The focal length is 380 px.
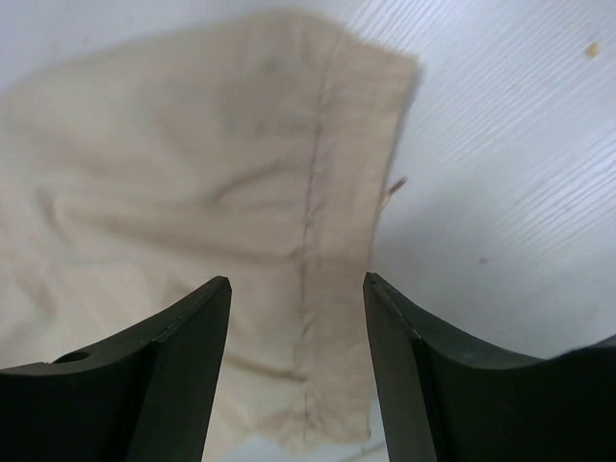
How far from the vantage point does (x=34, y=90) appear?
0.31 m

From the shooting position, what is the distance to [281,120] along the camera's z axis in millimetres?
252

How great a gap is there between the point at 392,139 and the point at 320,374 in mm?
198

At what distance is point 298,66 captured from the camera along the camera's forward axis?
0.774 feet

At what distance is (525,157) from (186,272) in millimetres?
264

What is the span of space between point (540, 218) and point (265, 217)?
17.8cm

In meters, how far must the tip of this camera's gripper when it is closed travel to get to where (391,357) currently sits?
0.06

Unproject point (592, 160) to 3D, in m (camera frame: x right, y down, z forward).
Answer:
(0.151, -0.039, 0.201)

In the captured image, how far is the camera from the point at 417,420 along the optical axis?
7.7 centimetres

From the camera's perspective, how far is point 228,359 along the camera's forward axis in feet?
1.12

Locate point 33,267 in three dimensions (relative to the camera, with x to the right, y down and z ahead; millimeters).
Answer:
(-279, 34, 379)

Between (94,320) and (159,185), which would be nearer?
(159,185)

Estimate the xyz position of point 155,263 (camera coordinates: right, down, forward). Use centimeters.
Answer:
(-13.5, 2.6, 33.1)

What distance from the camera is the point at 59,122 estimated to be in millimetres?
313

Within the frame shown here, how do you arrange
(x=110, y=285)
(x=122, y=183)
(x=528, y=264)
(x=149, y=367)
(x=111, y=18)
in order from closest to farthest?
(x=149, y=367)
(x=528, y=264)
(x=111, y=18)
(x=122, y=183)
(x=110, y=285)

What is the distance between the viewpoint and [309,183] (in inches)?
10.25

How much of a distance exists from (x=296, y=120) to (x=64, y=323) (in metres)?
0.34

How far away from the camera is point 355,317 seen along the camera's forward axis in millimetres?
285

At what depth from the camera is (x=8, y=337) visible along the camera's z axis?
1.459 feet

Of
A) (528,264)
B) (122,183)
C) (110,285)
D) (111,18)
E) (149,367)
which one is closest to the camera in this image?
(149,367)

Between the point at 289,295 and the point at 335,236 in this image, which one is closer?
the point at 335,236

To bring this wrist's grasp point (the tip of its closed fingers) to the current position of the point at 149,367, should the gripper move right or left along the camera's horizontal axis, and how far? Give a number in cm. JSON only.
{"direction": "left", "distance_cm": 2.7}

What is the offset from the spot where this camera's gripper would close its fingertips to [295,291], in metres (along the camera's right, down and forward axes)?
(-0.006, 0.025, 0.145)

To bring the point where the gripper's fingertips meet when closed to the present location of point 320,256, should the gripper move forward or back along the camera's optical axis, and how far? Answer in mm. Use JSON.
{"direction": "forward", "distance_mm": 128}

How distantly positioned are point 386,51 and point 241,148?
11.5 centimetres

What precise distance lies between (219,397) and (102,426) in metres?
0.33

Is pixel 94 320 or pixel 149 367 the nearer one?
pixel 149 367
